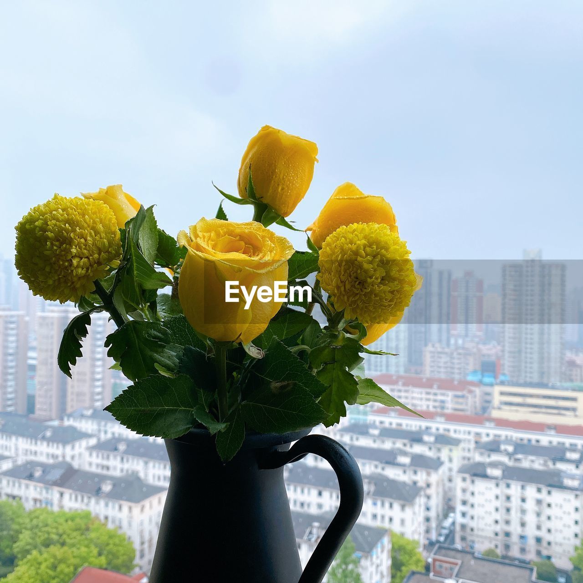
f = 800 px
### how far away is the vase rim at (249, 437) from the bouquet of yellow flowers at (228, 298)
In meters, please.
roughly 0.092 m

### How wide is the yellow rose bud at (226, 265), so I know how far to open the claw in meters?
roughly 0.065 m

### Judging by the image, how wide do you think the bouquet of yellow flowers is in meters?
roughly 0.222 m

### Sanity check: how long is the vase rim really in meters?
roughly 0.084 m

